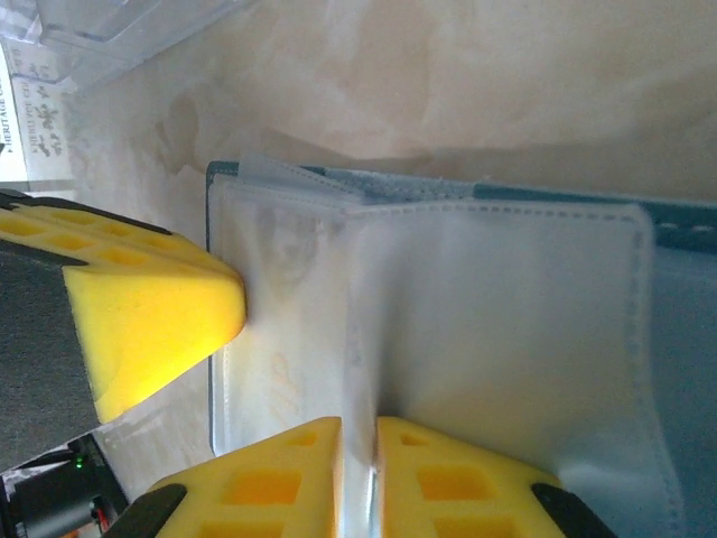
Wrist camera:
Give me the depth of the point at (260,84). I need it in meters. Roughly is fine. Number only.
0.12
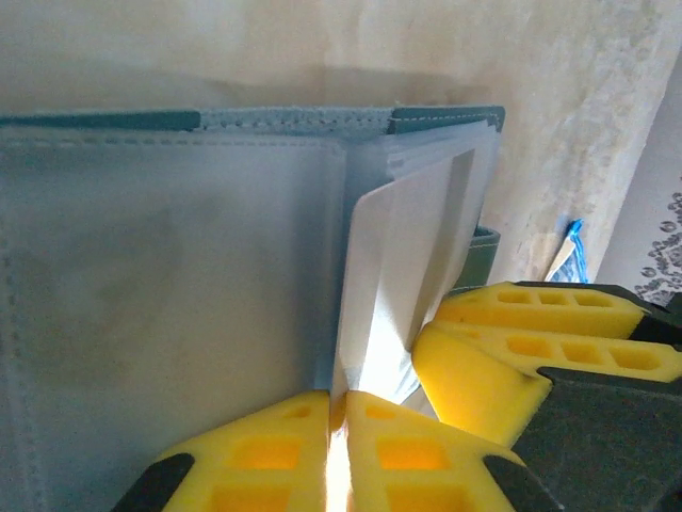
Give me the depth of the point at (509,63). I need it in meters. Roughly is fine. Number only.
0.13
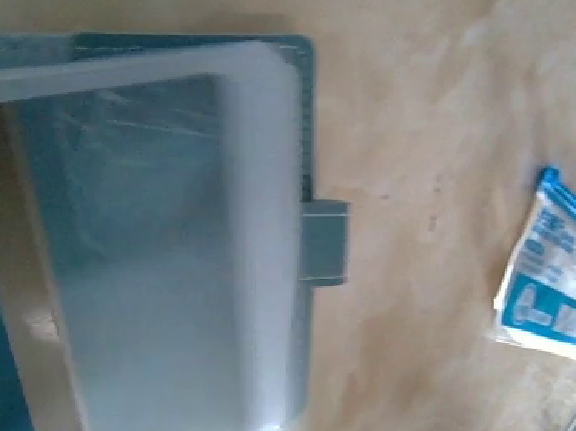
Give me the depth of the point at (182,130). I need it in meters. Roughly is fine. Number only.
0.12
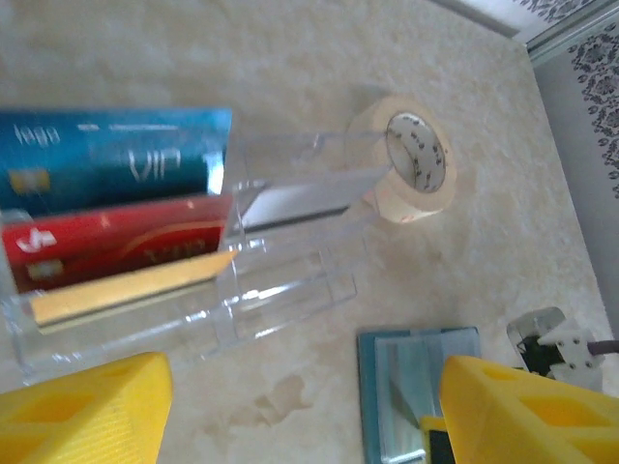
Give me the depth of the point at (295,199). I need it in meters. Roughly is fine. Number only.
0.20
